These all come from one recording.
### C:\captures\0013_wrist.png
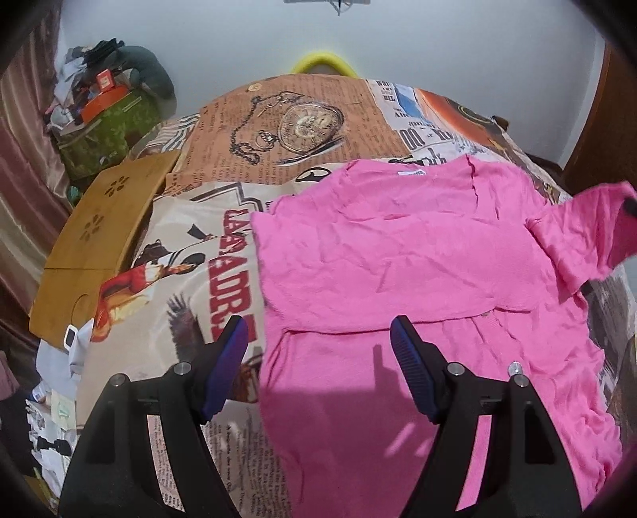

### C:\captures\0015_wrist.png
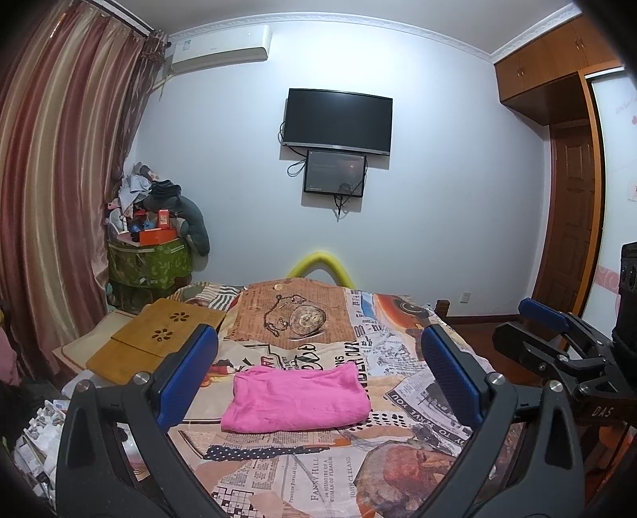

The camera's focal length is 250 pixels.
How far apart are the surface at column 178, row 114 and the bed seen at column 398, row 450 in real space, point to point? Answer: 227.0 cm.
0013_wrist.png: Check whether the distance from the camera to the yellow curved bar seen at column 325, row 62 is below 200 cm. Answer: Yes.
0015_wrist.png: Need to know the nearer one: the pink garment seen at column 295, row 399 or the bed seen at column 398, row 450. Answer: The bed.
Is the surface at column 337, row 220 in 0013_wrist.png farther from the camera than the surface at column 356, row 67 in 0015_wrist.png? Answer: No.
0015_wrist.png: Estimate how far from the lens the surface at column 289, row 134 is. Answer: 148.4 cm.
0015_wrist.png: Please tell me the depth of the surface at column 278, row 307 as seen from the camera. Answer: 88.5 cm.
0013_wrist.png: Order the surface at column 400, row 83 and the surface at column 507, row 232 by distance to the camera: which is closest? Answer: The surface at column 507, row 232.
